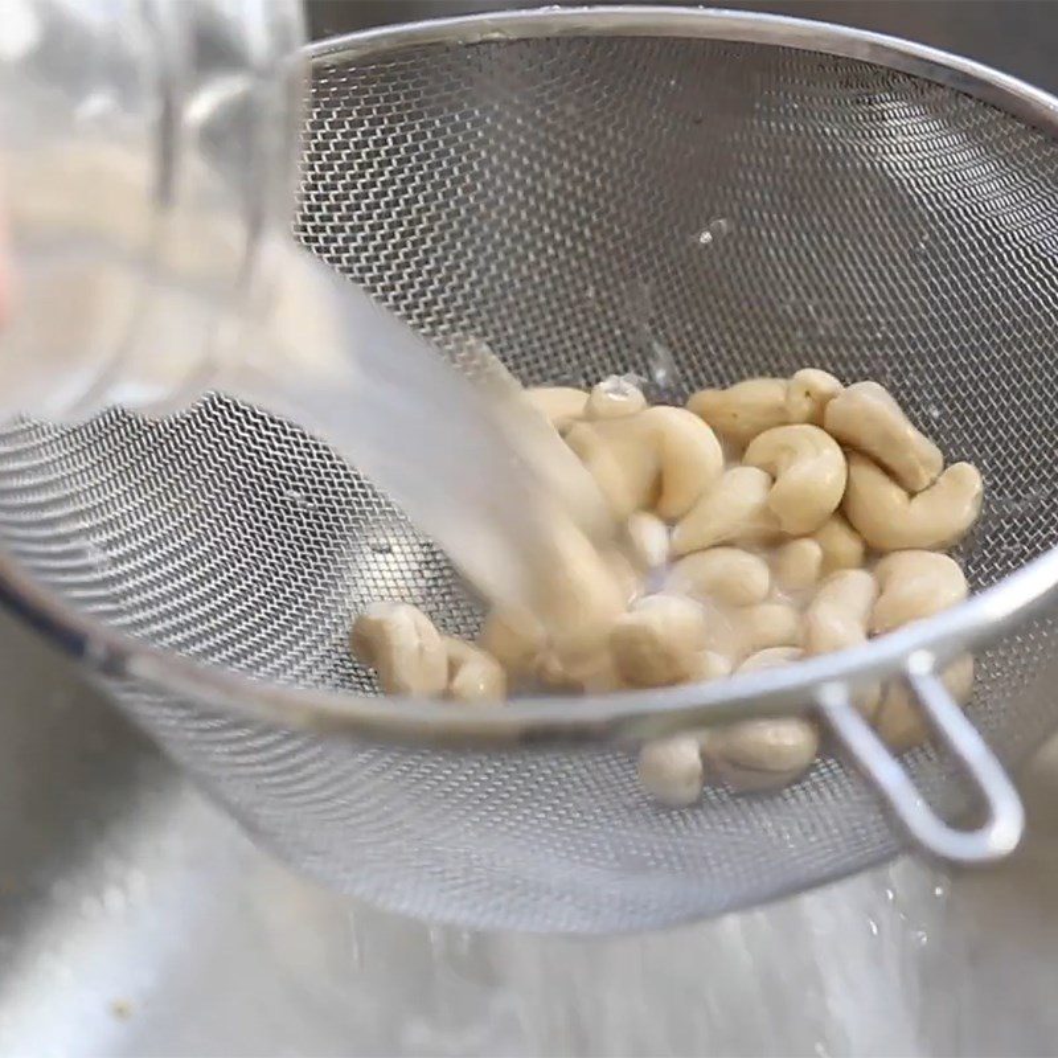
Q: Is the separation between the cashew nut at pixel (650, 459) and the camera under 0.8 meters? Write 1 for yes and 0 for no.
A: 1
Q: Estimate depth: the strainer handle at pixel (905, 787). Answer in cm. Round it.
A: 31
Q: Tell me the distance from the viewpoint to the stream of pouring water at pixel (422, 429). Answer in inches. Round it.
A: 15
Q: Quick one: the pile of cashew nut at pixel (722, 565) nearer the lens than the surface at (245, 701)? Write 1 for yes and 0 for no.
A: 0
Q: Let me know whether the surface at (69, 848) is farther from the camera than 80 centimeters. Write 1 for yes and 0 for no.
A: 0
